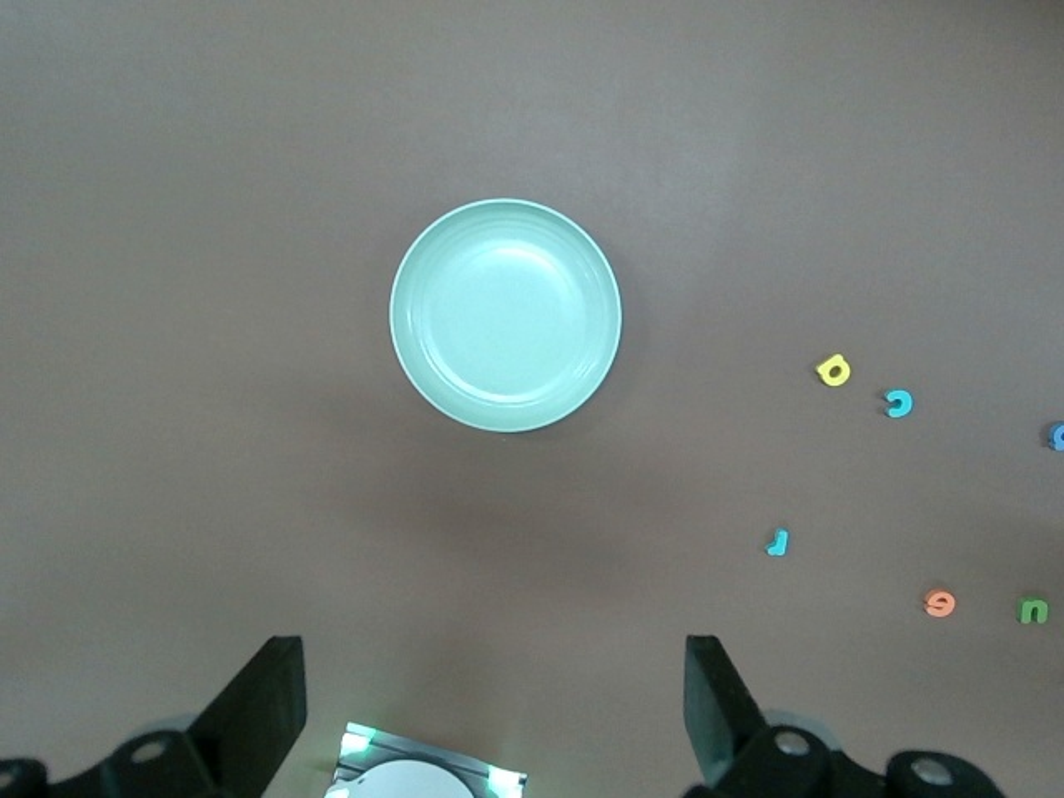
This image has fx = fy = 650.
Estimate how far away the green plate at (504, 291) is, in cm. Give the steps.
True size ≈ 19.6 cm
Edge pixels: (506, 200), (506, 431)
Size in pixels = 431 - 200 = 231 px
Depth = focal length × true size / size in pixels = 650 × 19.6 / 231 = 55.2 cm
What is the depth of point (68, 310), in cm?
58.9
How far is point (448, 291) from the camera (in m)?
0.56
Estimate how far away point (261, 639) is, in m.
0.65
